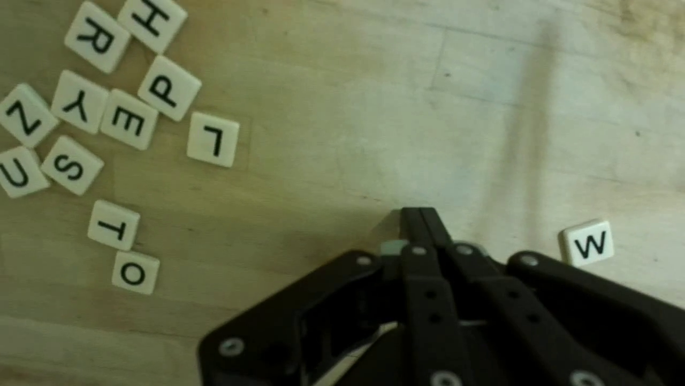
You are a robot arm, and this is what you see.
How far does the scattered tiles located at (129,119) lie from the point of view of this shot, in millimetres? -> 156
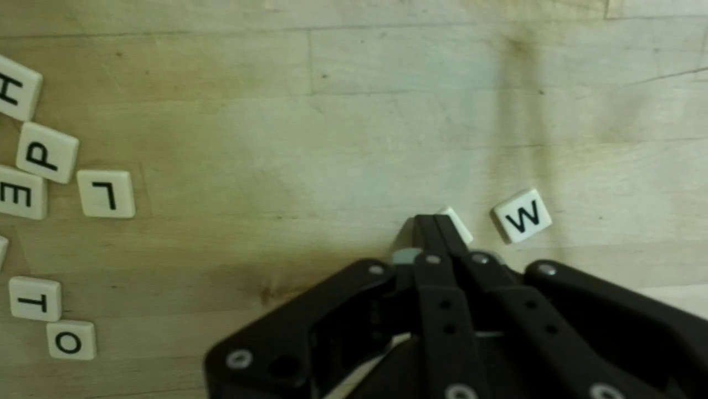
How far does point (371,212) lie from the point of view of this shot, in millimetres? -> 172
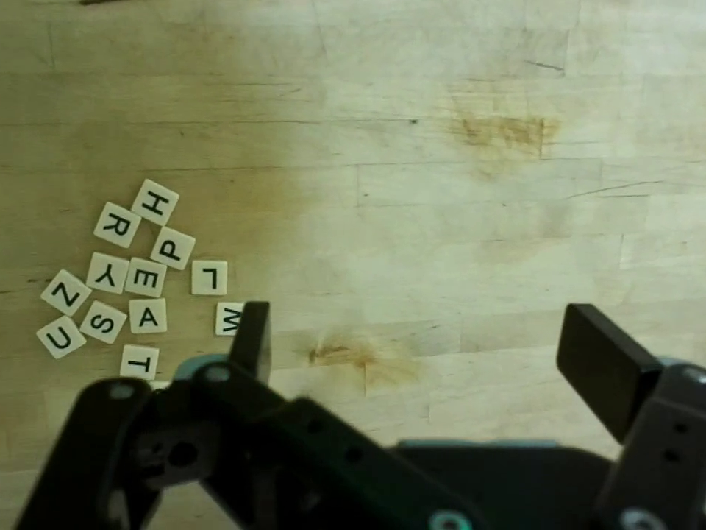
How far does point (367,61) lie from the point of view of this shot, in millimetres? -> 286
